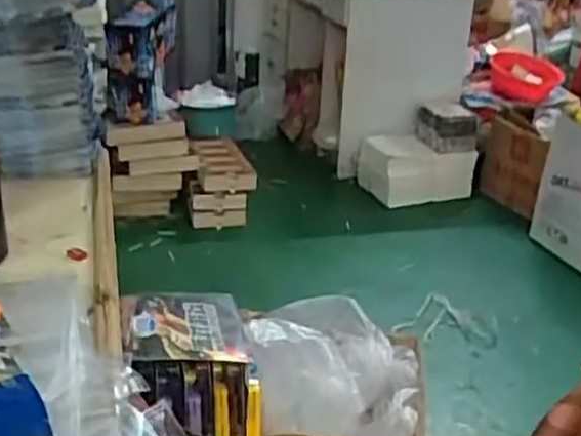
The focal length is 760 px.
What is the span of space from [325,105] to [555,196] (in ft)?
2.758

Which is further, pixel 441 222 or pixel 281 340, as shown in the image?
pixel 441 222

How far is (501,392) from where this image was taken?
181.8cm

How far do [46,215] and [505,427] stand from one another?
1122 mm

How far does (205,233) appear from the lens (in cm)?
247.2

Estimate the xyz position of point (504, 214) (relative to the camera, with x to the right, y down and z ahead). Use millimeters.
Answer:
(677, -10, 2504)

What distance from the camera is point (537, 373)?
6.284 ft

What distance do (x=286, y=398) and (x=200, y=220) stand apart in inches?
55.44

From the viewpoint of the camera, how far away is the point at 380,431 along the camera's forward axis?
1.206 metres

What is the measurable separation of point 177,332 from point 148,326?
0.037 m

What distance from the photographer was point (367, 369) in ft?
4.381

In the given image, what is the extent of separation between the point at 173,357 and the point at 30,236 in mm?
334

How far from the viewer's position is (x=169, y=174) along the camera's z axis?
2.437 m

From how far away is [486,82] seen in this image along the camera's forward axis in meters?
2.752

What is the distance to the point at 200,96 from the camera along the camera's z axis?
2.793 m

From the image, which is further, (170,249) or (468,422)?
(170,249)

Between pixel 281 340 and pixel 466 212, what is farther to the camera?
pixel 466 212

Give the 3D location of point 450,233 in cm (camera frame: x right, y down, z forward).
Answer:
(49.8, 4.8, 245.1)

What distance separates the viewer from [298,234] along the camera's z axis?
251.8cm

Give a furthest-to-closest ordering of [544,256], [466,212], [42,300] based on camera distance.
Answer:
1. [466,212]
2. [544,256]
3. [42,300]

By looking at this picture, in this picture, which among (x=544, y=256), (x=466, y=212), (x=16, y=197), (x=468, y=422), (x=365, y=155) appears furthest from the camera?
(x=365, y=155)

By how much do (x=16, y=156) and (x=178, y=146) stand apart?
1.292 meters

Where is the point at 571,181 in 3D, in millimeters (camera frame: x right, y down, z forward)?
(783, -104, 2225)
